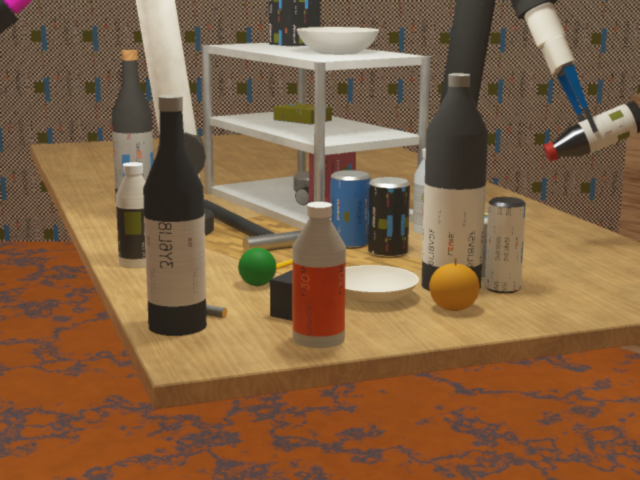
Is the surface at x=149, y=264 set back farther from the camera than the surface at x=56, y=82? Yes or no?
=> no
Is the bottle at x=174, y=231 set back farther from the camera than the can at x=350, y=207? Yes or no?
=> no
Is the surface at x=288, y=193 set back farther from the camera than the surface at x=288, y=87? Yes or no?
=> no
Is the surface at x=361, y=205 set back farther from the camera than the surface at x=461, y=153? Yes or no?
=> yes
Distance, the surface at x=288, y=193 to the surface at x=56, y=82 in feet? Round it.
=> About 9ft, straight-line.
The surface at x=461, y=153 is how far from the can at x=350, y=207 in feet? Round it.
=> It comes to 1ft.
